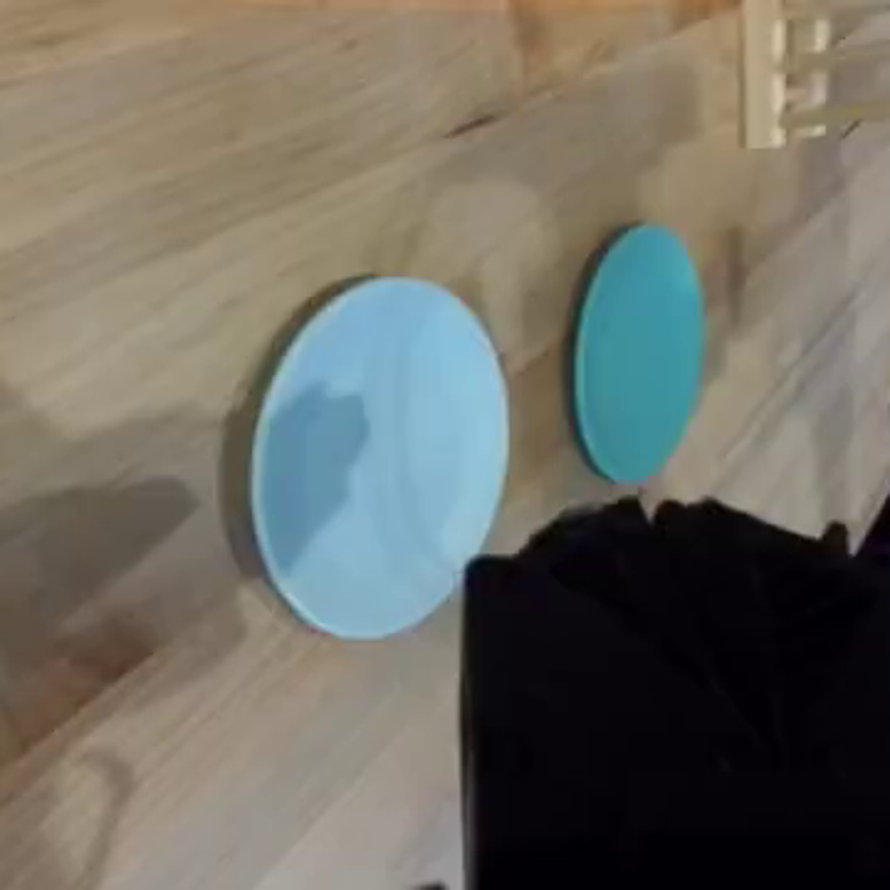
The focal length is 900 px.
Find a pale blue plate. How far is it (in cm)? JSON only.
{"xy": [381, 451], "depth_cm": 28.6}
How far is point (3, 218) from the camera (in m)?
0.191
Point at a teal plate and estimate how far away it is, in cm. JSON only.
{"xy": [641, 352], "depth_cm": 40.6}
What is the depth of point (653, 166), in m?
0.404
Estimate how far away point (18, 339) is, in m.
0.197
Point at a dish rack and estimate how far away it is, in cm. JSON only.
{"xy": [802, 82], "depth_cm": 50.2}
